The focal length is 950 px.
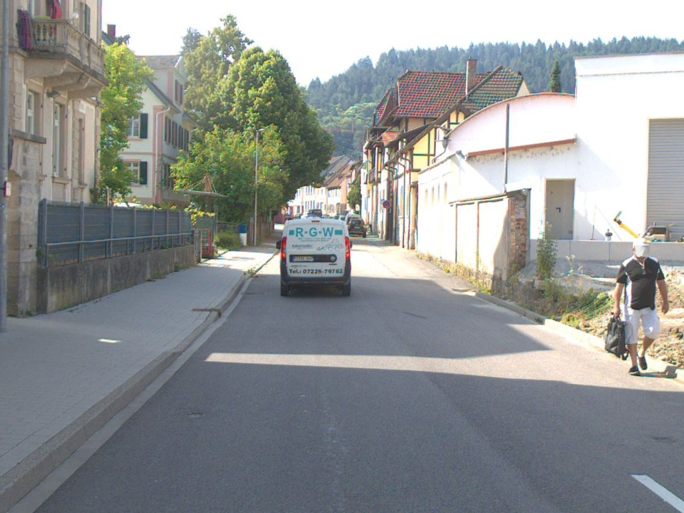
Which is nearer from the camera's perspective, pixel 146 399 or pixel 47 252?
pixel 146 399

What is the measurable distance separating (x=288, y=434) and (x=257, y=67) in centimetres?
6329

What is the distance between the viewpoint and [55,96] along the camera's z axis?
2581 centimetres

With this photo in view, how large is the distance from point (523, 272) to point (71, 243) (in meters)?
10.9

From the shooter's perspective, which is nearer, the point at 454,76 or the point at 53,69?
the point at 53,69

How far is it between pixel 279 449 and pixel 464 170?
2767 cm

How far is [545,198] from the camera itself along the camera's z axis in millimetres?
31641

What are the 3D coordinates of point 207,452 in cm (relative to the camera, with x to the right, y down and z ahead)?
(-103, 142, 723)

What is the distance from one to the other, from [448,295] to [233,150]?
33.4m

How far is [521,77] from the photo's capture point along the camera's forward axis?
58.8 meters

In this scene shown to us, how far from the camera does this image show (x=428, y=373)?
37.3 feet

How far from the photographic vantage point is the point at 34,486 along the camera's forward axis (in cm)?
594

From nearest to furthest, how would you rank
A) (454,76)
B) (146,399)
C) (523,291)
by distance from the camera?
(146,399), (523,291), (454,76)

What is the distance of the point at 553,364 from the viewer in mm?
12557

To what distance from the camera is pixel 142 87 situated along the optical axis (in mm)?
58696

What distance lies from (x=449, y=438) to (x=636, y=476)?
5.06 feet

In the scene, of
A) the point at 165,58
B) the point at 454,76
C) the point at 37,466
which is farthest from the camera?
the point at 165,58

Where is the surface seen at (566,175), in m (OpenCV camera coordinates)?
(7.72, -2.65, 32.40)

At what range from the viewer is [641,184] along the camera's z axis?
103 ft

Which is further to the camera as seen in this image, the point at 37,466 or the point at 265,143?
the point at 265,143

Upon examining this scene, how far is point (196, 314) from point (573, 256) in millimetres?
10144

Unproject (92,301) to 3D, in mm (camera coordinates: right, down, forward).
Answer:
(-4983, 854, 19019)

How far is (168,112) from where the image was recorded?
2638 inches
